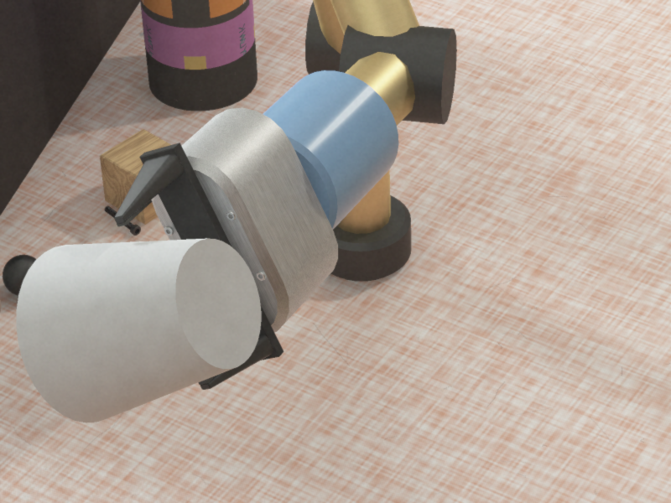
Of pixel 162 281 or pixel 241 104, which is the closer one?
pixel 162 281

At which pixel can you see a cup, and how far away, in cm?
(133, 322), 98.2 cm

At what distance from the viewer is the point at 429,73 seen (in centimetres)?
120.1

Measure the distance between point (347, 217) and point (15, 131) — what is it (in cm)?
27.4

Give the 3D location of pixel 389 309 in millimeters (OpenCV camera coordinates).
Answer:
(38, 41, 1530)

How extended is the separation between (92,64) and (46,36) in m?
0.107

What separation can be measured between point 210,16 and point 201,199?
64.0cm

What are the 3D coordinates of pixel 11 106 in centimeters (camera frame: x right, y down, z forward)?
(-24.1, -10.8, 161.6)

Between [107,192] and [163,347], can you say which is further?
[107,192]

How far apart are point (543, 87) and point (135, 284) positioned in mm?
805

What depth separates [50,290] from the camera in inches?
39.71

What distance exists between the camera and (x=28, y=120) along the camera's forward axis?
5.418 ft

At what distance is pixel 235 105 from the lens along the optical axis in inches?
68.07

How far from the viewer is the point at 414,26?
122.1 centimetres

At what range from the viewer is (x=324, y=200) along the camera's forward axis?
110.5 cm

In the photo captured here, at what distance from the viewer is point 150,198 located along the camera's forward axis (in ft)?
3.374

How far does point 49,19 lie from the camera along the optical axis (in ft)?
5.449

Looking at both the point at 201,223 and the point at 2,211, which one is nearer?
the point at 201,223
